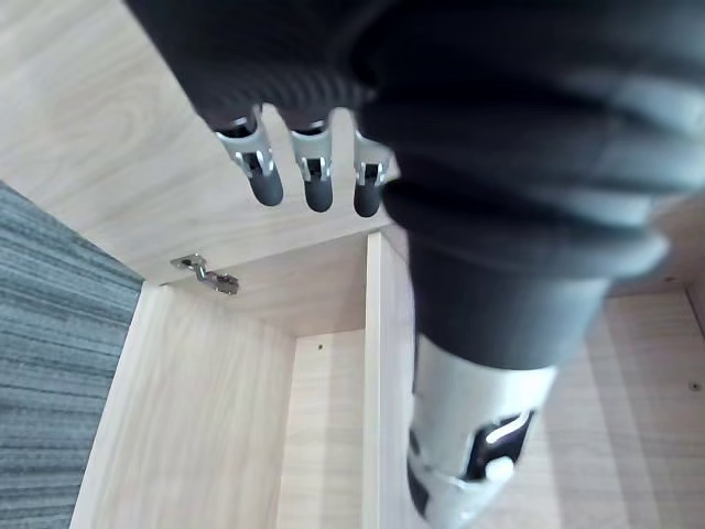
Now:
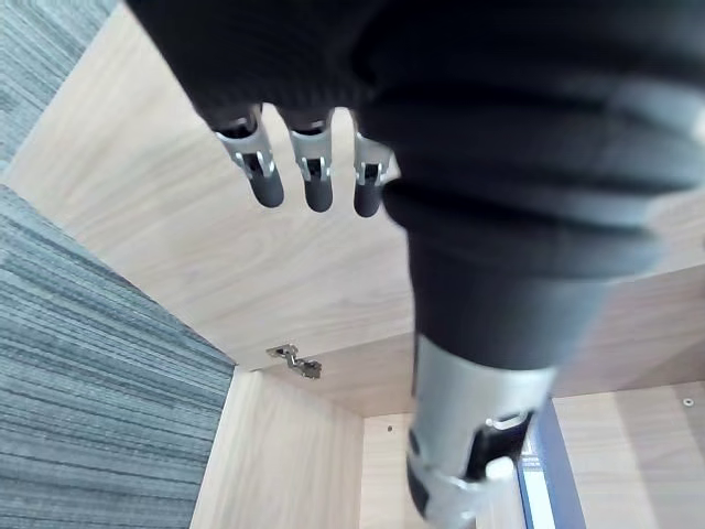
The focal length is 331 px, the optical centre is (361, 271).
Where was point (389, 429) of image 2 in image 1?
[319, 347]
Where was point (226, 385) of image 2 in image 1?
[133, 300]
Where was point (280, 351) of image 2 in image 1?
[186, 262]
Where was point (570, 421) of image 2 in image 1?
hidden
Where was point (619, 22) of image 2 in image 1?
on the gripper
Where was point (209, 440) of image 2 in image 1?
[115, 355]
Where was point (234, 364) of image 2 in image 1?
[141, 278]
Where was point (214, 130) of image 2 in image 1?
on the gripper
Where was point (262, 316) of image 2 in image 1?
[157, 219]
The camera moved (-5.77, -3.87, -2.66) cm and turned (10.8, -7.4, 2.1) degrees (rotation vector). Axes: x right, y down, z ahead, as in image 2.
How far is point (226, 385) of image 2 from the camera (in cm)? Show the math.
Same point in image 1: (133, 300)
Lens distortion: small
Without the rotation = (133, 300) rotated by (-10.8, 7.4, -2.1) degrees = (187, 367)
Disparity in x = 187 − 226 = -39 px
Pixels from centre = 187 − 361 = -174 px
Depth = (focal length × move right − pixels from centre × move ahead) ÷ disparity = (331 × (-5.77) − (-174) × (-2.66)) ÷ (-39) = (-1909.87 − 462.84) ÷ (-39) = -2372.71 ÷ (-39) = 60.8 cm
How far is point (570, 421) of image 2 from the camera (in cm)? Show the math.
Same point in image 1: hidden, so can't triangulate
Depth ≈ 58.6 cm
